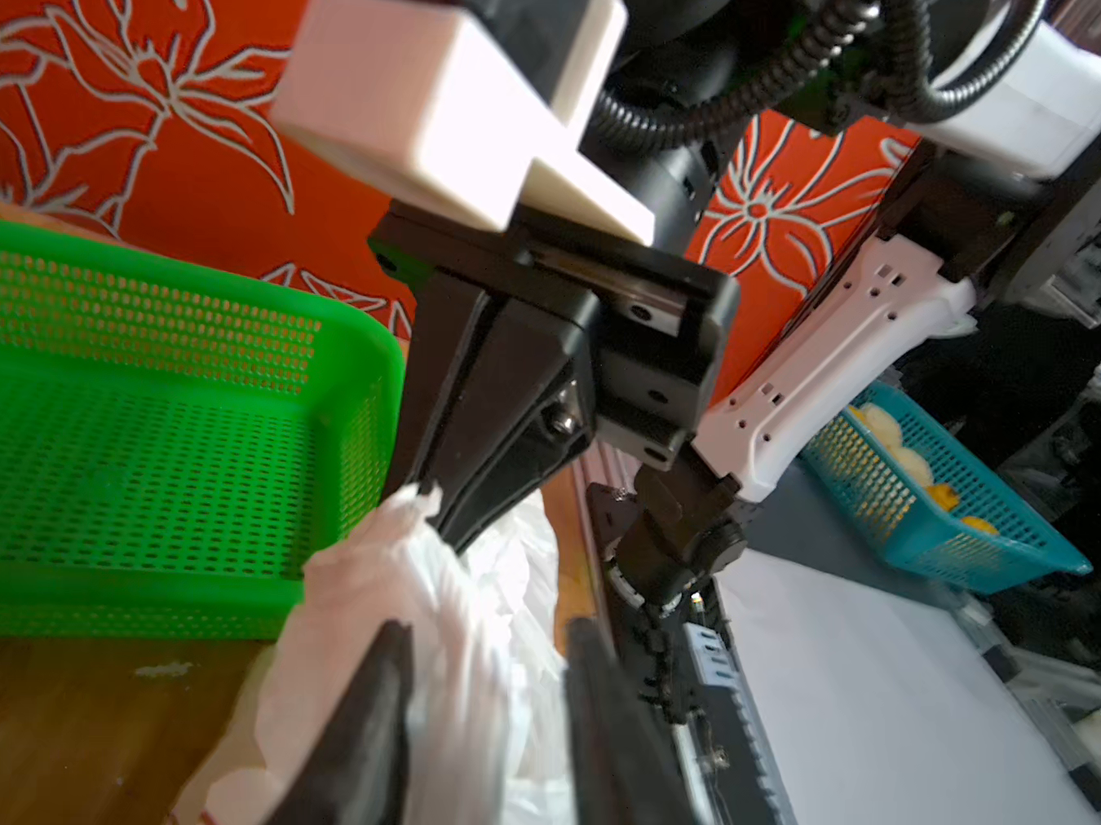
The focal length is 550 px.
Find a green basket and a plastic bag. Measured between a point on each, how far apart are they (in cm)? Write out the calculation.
Green basket: at (26, 430), depth ~ 37.7 cm
Plastic bag: at (488, 712), depth ~ 8.6 cm
Gap in the image plane ~ 31.9 cm
Depth gap = 37.7 - 8.6 = 29.1 cm
Distance = sqrt(gap in the image plane**2 + depth gap**2) = sqrt(31.9**2 + 29.1**2) = 43.2 cm
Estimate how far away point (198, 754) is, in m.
0.28
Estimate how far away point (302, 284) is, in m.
0.69
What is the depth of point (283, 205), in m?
0.64
